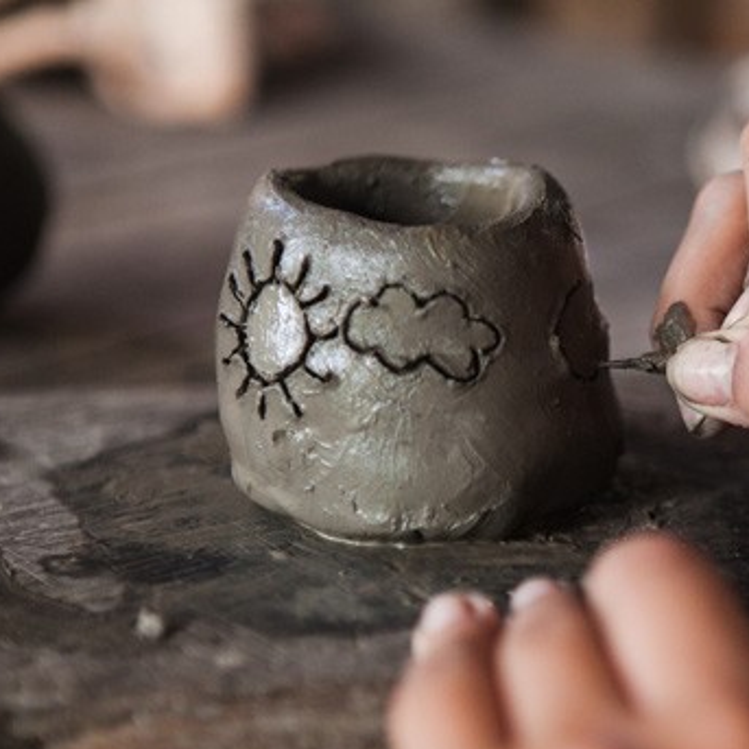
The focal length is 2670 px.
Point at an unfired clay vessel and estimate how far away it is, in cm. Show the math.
Location: (413, 350)
Edge pixels: (239, 245), (610, 472)
Apparent span = sqrt((610 - 239)^2 + (472 - 245)^2) = 435 px
Physical span: about 8.2 cm
Depth = focal length * physical span / apparent span = 2670 * 8.2 / 435 = 50.3 cm
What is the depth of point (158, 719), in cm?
45.5
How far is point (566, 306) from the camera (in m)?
0.512
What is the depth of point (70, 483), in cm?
53.3
